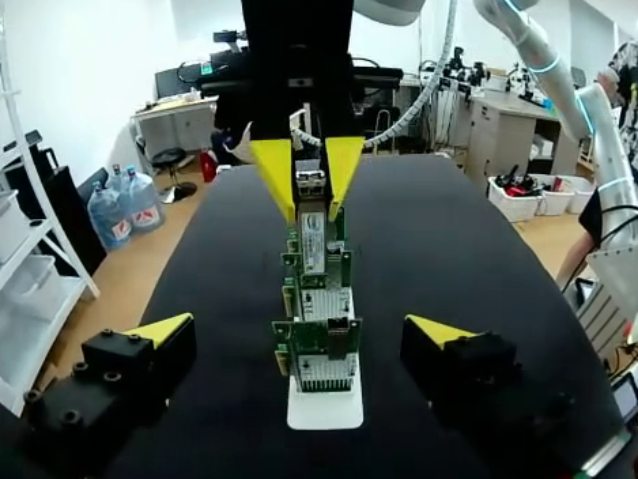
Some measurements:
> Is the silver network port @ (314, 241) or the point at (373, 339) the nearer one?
The silver network port @ (314, 241)
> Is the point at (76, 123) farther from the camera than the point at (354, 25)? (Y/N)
N
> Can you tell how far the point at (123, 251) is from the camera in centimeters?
167 cm
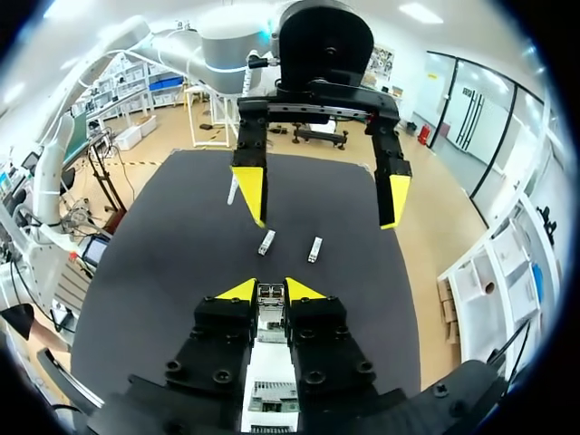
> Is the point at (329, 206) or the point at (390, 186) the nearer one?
The point at (390, 186)
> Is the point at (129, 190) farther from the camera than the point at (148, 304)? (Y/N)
Y
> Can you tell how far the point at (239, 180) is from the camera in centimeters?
12 cm
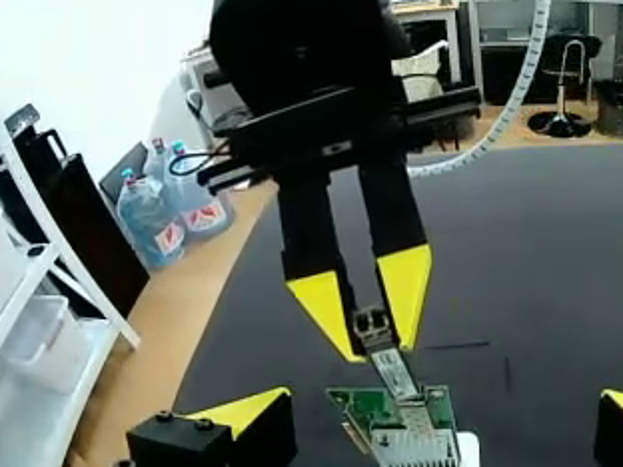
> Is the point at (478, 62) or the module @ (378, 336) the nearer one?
The module @ (378, 336)
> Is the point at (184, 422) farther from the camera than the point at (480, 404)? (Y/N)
N
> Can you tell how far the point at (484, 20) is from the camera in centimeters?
241 cm
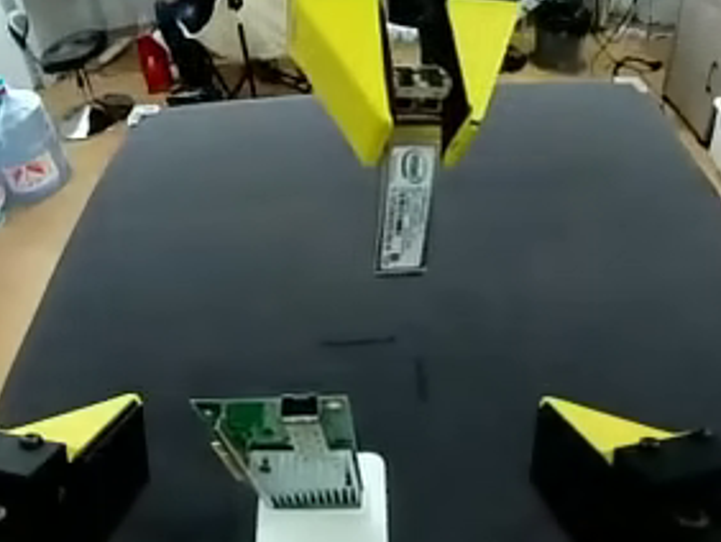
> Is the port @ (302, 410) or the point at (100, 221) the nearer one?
The port @ (302, 410)
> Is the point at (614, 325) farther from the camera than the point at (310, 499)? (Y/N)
Y
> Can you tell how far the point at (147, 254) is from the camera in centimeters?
48 cm
